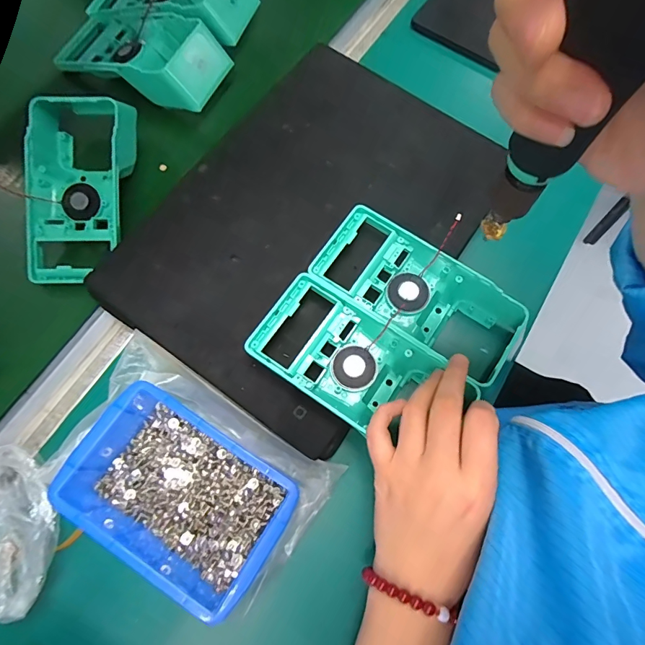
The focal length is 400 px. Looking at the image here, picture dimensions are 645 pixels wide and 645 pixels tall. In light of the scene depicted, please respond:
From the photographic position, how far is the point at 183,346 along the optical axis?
1.085ft

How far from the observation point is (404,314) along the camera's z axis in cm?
33.3

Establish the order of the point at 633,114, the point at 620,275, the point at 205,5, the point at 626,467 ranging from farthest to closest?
1. the point at 205,5
2. the point at 620,275
3. the point at 626,467
4. the point at 633,114

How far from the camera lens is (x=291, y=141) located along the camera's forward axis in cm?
39.6

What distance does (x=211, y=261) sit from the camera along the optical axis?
35.7cm

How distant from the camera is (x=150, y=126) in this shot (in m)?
0.442

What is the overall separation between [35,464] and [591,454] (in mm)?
386

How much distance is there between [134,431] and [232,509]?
0.099 metres

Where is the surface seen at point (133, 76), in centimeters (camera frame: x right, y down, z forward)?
(-18.6, -24.2, 41.3)

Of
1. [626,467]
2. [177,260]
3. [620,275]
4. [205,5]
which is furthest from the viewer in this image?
[205,5]

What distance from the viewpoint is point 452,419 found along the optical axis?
0.255 meters

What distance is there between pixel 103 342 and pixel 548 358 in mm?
520

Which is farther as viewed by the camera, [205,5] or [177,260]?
[205,5]

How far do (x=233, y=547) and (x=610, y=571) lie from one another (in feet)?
0.758

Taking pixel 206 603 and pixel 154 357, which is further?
pixel 154 357

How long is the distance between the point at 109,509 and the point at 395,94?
1.469ft

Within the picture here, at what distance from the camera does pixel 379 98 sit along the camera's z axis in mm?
407

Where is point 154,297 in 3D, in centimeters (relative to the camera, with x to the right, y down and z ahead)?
(-14.0, -2.0, 34.3)

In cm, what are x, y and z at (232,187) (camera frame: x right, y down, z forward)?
(-8.2, -12.4, 37.9)

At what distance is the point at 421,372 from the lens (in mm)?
342

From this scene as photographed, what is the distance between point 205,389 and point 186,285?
0.091m

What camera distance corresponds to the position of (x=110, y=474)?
1.020ft

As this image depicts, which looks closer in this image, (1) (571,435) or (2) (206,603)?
(1) (571,435)
